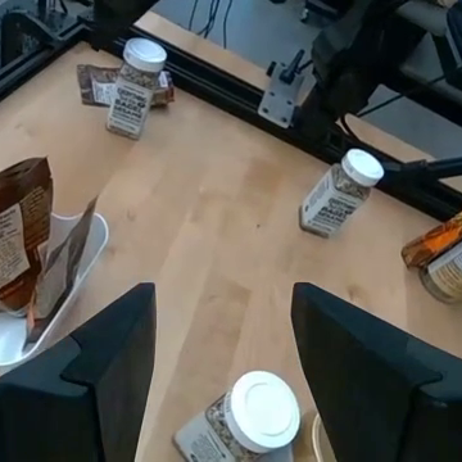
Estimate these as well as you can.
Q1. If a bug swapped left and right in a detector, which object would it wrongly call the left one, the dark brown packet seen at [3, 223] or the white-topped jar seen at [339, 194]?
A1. The white-topped jar.

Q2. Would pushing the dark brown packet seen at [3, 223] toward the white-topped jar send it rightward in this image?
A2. Yes.

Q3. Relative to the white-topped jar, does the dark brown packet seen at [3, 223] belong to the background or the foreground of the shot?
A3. The foreground.

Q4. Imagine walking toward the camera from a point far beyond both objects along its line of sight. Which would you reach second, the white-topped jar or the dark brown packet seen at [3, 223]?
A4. The dark brown packet.

